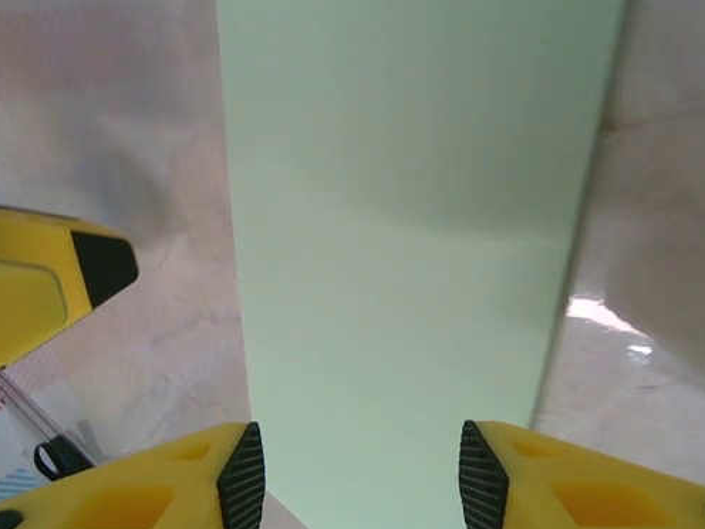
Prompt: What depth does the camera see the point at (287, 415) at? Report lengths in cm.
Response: ~20.2 cm.

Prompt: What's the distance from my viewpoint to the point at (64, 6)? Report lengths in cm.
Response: ~19.9 cm.

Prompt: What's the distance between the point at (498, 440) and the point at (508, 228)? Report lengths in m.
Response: ~0.045 m.

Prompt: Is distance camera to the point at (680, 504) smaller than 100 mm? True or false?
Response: True.

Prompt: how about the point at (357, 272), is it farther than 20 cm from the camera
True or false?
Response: False.

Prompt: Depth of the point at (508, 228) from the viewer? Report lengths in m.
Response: ~0.110 m.

